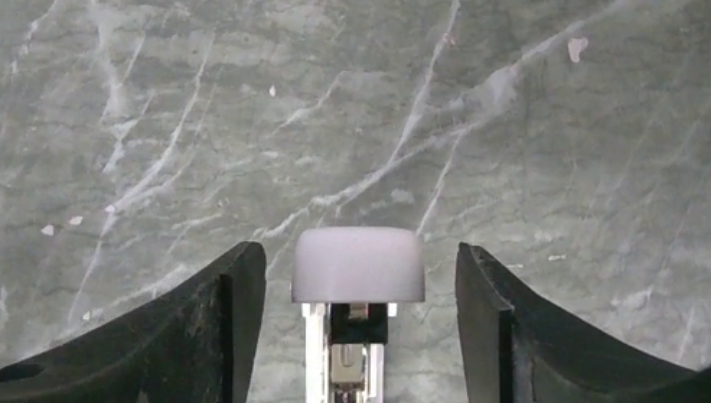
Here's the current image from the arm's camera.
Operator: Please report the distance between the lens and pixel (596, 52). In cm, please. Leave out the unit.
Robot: 23.3
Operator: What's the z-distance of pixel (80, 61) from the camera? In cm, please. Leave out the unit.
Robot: 22.5
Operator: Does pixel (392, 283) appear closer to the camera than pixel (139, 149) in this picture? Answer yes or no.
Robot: yes
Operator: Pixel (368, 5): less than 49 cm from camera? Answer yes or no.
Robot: yes
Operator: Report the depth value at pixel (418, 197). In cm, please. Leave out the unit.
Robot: 24.0
